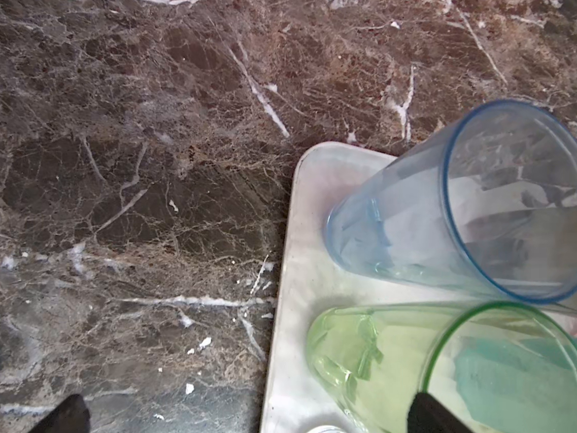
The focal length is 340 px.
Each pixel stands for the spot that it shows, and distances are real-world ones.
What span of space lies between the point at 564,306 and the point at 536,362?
0.11 m

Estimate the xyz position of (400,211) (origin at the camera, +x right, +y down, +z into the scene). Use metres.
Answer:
(0.053, -0.002, 0.175)

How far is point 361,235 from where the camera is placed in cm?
21.7

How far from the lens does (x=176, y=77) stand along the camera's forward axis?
263mm

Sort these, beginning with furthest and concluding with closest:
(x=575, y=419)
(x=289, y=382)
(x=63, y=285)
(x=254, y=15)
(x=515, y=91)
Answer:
(x=515, y=91), (x=254, y=15), (x=289, y=382), (x=63, y=285), (x=575, y=419)

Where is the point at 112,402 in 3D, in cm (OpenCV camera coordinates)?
(-11.8, 11.6, 21.4)

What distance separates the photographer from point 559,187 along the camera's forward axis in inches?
7.10

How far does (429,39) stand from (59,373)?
0.41 metres

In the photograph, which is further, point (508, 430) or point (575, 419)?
point (508, 430)

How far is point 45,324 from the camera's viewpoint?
0.21 metres

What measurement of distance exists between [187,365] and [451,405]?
16.3cm

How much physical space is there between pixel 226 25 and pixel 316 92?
3.66 inches

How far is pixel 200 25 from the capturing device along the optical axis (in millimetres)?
276

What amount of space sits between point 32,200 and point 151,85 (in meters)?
0.12

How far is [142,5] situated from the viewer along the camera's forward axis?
263 millimetres

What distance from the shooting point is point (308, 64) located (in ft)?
0.99

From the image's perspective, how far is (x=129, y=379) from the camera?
22.0cm

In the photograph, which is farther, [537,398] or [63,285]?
[63,285]

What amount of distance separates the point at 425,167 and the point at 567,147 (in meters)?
0.07

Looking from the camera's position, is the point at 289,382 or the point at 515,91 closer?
the point at 289,382

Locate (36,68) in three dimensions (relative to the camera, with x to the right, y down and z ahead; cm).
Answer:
(-18.5, -10.2, 22.9)

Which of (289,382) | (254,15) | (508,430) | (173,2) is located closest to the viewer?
(508,430)

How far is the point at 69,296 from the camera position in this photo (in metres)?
0.21
